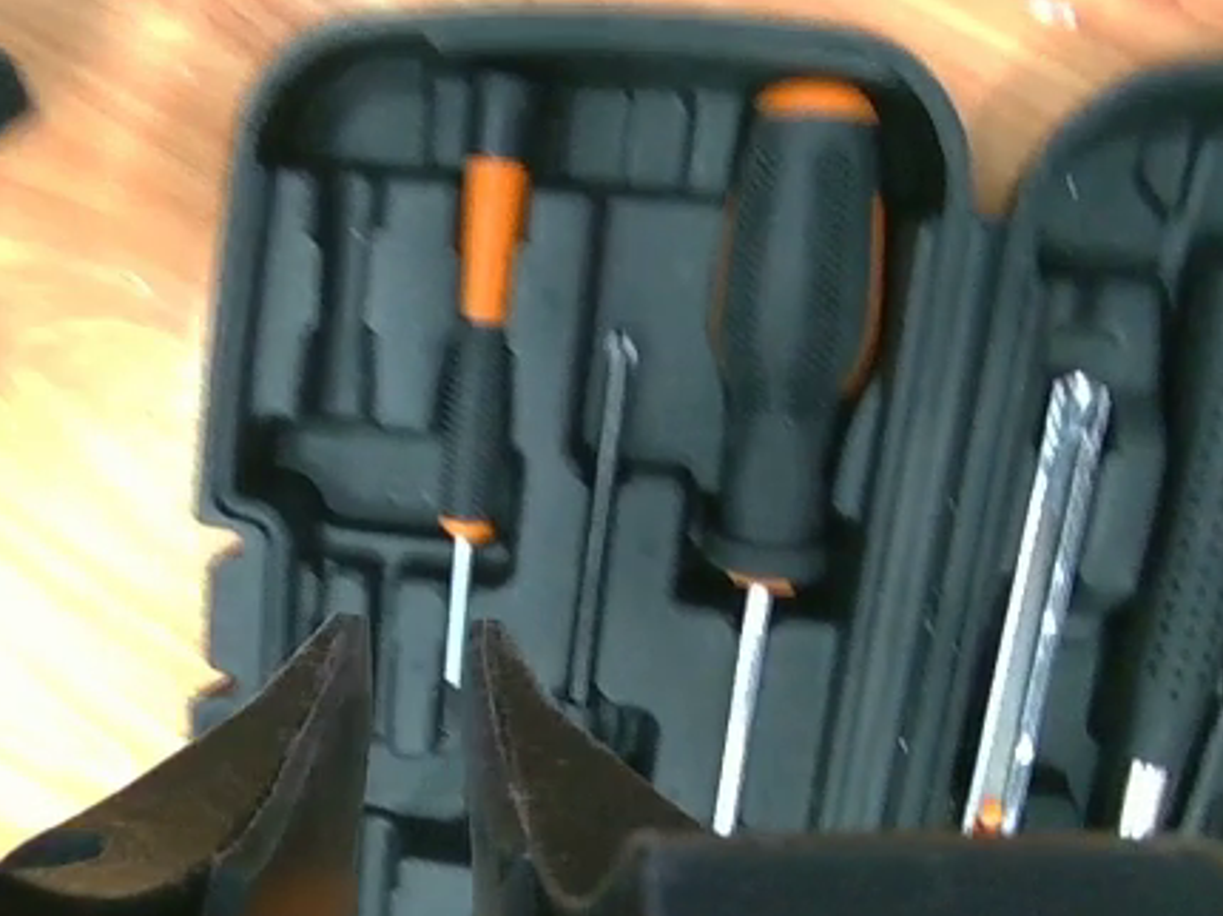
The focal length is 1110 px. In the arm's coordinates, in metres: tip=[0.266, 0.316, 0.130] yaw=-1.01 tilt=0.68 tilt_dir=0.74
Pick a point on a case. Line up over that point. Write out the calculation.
Case: at (1195, 160)
Where the gripper would land: (494, 509)
Error right in the image ~ 0.139 m
Error up in the image ~ 0.072 m
Image right, in the arm's axes = (cos(yaw), sin(yaw)) = (cos(-1.01), sin(-1.01)) = (0.532, -0.847)
Image up, in the arm's axes = (-sin(yaw), cos(yaw)) = (0.847, 0.532)
Move = error right * image right + error up * image up = 0.139 * (0.532, -0.847) + 0.072 * (0.847, 0.532) = (0.135, -0.079) m
Target = tip + move = (0.266, 0.316) + (0.135, -0.079) = (0.401, 0.237) m
Distance to move = sqrt(0.135**2 + (-0.079)**2) = 0.156 m
Already lined up (within 0.02 m)? 0.156 >= 0.02, so no
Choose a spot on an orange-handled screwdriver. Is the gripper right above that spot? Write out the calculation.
Orange-handled screwdriver: at (493, 194)
Where the gripper would land: (494, 509)
Error right in the image ~ 0.000 m
Error up in the image ~ 0.065 m
Image right, in the arm's axes = (cos(yaw), sin(yaw)) = (cos(-1.01), sin(-1.01)) = (0.532, -0.847)
Image up, in the arm's axes = (-sin(yaw), cos(yaw)) = (0.847, 0.532)
Move = error right * image right + error up * image up = 0.000 * (0.532, -0.847) + 0.065 * (0.847, 0.532) = (0.055, 0.035) m
Target = tip + move = (0.266, 0.316) + (0.055, 0.035) = (0.321, 0.351) m
Distance to move = sqrt(0.055**2 + 0.035**2) = 0.065 m
Lined up (within 0.02 m)? 0.065 >= 0.02, so no
